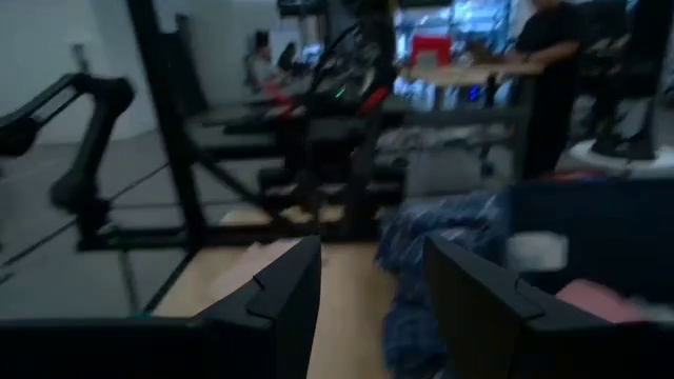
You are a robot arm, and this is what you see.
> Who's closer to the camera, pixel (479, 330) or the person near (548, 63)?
pixel (479, 330)
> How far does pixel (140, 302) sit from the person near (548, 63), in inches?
97.5
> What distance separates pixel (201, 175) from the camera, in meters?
0.693
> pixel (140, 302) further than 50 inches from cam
nope
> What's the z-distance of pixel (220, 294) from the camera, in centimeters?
57.7
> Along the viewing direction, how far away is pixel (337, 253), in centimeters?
68.4
